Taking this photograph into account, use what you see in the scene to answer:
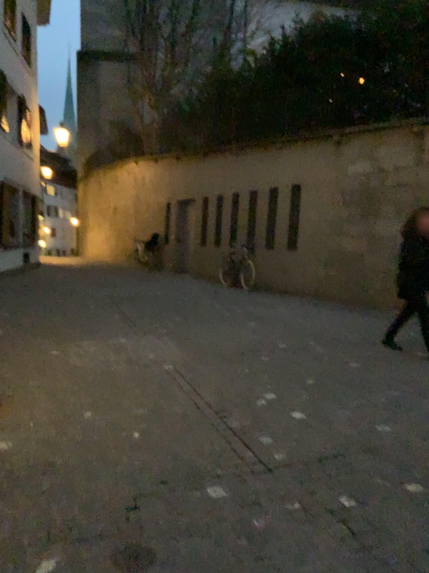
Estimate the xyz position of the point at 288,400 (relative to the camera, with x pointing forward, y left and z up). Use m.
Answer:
(3.91, -0.61, -0.99)

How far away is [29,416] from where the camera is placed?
3.43m

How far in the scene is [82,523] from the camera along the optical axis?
2.20 meters

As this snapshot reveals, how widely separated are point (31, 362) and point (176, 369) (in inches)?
56.7

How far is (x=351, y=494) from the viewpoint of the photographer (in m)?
2.57

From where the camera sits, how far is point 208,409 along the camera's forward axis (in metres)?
3.69

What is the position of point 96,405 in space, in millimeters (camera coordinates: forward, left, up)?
(3688, 909, -965)

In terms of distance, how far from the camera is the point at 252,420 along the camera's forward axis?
11.5 feet

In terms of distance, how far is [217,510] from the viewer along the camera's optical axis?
238 centimetres

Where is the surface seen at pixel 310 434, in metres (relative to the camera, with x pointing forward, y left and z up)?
(3.30, -0.67, -1.06)

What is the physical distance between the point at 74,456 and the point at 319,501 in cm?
144

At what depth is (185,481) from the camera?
2639 millimetres

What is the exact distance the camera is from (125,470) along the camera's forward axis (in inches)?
107

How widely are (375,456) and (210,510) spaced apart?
47.5 inches

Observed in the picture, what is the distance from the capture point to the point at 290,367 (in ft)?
15.7

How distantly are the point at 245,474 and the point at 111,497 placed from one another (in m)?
0.77
